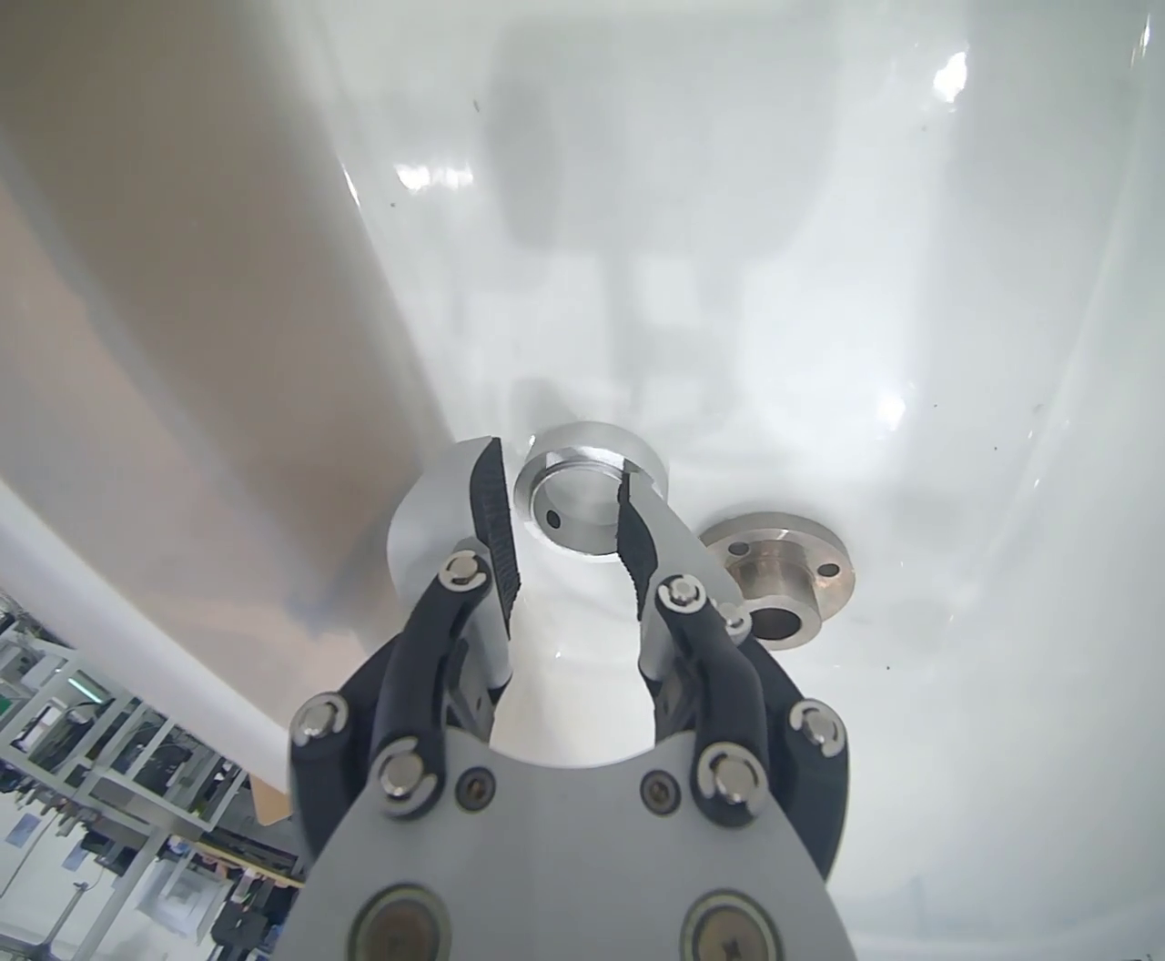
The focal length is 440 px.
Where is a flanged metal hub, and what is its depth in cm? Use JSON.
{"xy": [790, 565], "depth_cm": 13.3}
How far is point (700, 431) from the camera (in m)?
0.125
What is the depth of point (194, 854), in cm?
287.8
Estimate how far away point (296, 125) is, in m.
0.089
